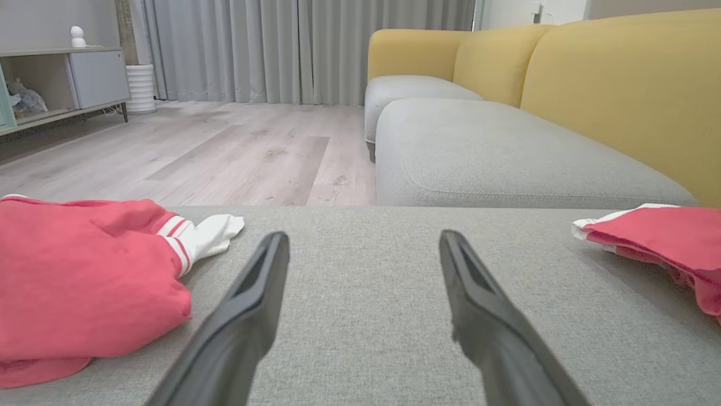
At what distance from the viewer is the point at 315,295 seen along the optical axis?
0.977 feet

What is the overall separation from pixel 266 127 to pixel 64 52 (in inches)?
46.39

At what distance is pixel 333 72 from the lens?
3600 mm

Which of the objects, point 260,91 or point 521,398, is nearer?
point 521,398

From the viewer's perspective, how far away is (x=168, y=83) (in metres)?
3.607

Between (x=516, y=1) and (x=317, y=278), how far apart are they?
9.069 ft

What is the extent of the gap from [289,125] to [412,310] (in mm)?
2594

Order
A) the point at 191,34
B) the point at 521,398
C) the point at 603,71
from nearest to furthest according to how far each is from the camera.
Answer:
the point at 521,398 < the point at 603,71 < the point at 191,34

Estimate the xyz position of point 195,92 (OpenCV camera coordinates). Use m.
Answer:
(-1.554, -1.046, 3.637)

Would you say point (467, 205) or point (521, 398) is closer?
point (521, 398)

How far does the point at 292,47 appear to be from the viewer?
351.9 cm

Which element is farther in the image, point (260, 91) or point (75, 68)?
point (260, 91)

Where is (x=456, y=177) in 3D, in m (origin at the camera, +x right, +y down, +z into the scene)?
(0.173, -0.045, 0.695)

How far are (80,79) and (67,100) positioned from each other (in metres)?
0.145

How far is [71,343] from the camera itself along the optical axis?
219 mm

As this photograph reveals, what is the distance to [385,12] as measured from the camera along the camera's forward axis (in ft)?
11.230

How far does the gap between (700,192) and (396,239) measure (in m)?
0.722

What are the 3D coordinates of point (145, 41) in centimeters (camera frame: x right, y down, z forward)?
(-194.6, -146.7, 346.7)

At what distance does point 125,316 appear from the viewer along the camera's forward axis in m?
0.229

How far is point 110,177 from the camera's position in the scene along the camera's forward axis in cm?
165.6

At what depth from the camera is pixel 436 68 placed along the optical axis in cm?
275.7

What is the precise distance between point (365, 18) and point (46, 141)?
2592 mm

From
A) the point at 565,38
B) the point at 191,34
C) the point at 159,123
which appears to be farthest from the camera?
the point at 191,34
